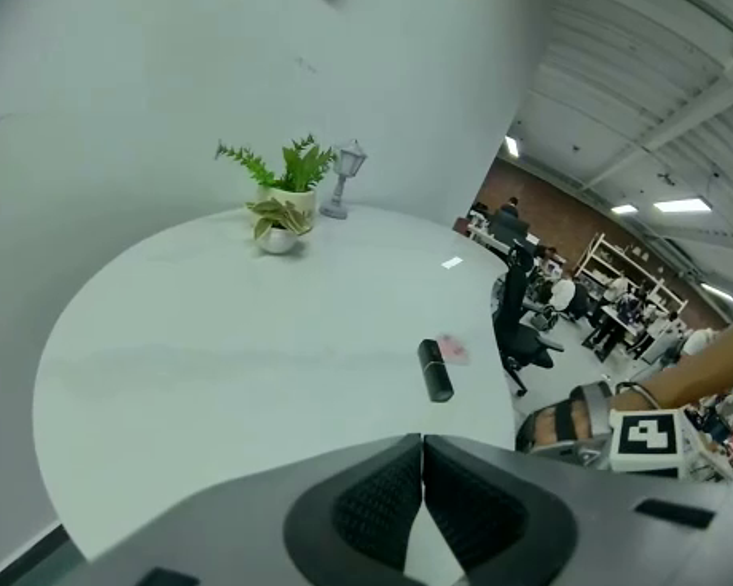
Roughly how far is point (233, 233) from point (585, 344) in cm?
480.1

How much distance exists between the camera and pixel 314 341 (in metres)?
0.25

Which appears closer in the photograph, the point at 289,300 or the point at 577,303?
the point at 289,300

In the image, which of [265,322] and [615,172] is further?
[615,172]

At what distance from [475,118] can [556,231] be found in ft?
13.18

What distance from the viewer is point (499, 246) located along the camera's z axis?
330.9cm

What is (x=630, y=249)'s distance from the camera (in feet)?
9.81

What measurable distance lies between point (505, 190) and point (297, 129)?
189.53 inches

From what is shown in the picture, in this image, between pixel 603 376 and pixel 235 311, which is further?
pixel 603 376

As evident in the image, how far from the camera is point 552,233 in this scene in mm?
3746

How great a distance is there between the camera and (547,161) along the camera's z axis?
360.9cm

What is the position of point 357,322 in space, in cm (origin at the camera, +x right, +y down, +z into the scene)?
(-1.1, 3.6, 29.4)

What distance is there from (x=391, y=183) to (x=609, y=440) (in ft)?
3.23

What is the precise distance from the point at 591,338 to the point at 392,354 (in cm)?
486.7

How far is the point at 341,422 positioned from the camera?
18.1cm

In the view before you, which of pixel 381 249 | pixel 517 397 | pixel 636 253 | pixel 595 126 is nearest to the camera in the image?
pixel 381 249

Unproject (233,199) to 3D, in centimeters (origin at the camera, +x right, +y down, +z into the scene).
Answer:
(-28.4, -19.6, 48.6)

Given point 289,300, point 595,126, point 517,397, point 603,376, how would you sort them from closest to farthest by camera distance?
point 289,300
point 517,397
point 595,126
point 603,376

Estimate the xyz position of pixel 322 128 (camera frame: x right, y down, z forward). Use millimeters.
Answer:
(-124, -411, 559)

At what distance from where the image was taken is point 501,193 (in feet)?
13.39

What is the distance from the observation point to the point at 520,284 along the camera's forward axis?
1454 millimetres

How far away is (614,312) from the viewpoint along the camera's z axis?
8.488 ft

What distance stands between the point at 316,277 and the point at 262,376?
7.11 inches
